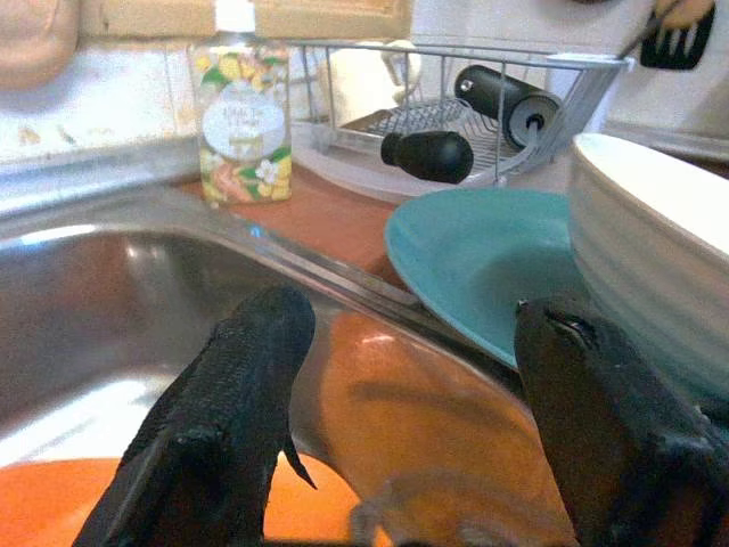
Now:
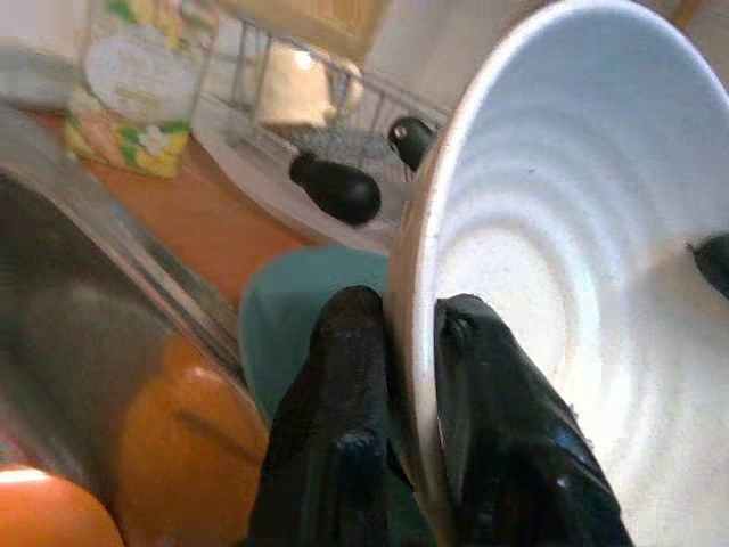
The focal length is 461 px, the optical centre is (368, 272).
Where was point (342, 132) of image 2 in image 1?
[415, 106]
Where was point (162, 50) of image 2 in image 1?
[254, 96]
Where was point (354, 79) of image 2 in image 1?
[411, 53]
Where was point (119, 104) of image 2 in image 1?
[234, 152]
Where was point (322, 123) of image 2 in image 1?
[395, 105]
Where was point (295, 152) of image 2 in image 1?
[381, 138]
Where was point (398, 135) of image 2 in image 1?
[464, 89]
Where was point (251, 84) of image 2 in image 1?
[320, 97]
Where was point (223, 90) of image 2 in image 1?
[301, 111]
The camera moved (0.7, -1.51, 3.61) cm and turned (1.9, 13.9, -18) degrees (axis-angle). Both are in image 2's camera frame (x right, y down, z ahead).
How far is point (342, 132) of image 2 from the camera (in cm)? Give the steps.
In image 1: (415, 106)
Lens distortion: small
With the camera's turn undone = (415, 106) rotated by (-1.9, -13.9, 18) degrees = (351, 129)
Shift in x = 351 - 342 = 9 px, too small to triangulate
Estimated depth ≈ 45.0 cm
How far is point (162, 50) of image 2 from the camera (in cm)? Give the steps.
In image 1: (254, 96)
Lens distortion: small
With the camera's turn undone = (254, 96) rotated by (-1.9, -13.9, 18) degrees = (194, 54)
Shift in x = 194 - 162 = 32 px
Pixels from centre = 194 - 368 = -174 px
Depth = (focal length · move right - pixels from centre · move ahead) / shift = (461 · 0.7 - (-174) · 3.61) / 32 = (322.7 - (-628.14)) / 32 = 950.84 / 32 = 29.7 cm
